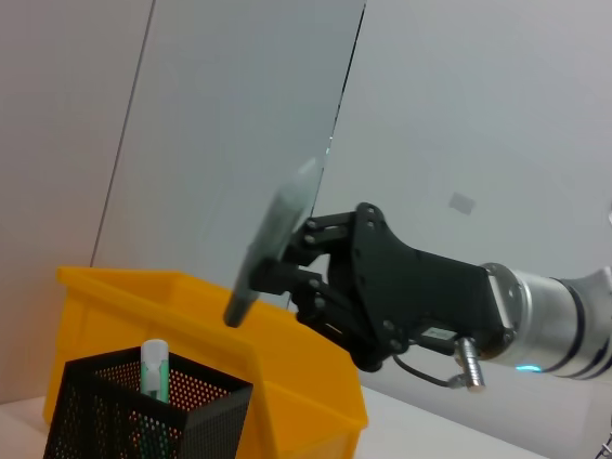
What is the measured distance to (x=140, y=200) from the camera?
0.597 m

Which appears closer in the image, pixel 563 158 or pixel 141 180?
pixel 141 180

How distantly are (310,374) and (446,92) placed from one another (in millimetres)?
481

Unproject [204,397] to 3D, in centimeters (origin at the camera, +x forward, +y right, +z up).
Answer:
(36.4, -5.6, -9.3)

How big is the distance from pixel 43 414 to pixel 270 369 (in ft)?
0.577

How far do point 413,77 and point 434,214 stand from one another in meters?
0.186

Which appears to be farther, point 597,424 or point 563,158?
point 597,424

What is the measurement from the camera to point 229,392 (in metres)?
0.360

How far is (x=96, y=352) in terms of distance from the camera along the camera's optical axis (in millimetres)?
470

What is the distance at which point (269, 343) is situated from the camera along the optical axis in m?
0.544

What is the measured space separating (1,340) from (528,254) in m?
0.595

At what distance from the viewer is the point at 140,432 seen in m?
0.301

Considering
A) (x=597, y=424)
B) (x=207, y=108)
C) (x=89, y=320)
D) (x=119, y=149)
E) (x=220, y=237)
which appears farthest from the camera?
(x=597, y=424)

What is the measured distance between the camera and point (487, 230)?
834 millimetres

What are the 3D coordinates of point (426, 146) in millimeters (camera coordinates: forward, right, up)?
(867, 157, 108)

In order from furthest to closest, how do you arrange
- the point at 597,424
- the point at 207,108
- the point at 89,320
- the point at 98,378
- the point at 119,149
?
the point at 597,424 → the point at 207,108 → the point at 119,149 → the point at 89,320 → the point at 98,378

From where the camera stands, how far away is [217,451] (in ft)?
1.089

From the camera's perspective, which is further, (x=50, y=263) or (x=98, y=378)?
(x=50, y=263)

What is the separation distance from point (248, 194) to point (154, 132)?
0.186 meters

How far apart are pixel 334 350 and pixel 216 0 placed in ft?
1.140

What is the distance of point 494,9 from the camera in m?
0.847

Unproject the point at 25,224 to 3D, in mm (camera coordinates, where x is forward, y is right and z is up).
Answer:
(494, -210, 4)

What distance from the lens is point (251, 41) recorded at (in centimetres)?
69.3
